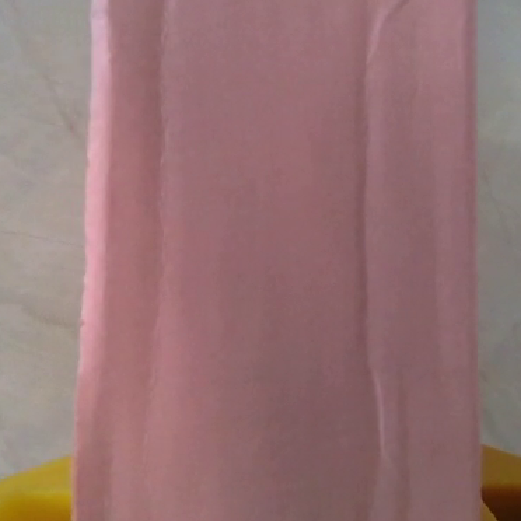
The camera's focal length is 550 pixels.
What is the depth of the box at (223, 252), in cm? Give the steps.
True span ≈ 3.7 cm
Edge pixels: (87, 252), (475, 252)
Span in pixels = 475 − 87 = 388 px
Depth = focal length × true span ÷ span in pixels = 550 × 3.7 ÷ 388 = 5.2 cm
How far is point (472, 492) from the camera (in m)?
0.054
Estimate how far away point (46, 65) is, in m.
0.147
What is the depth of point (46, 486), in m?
0.070
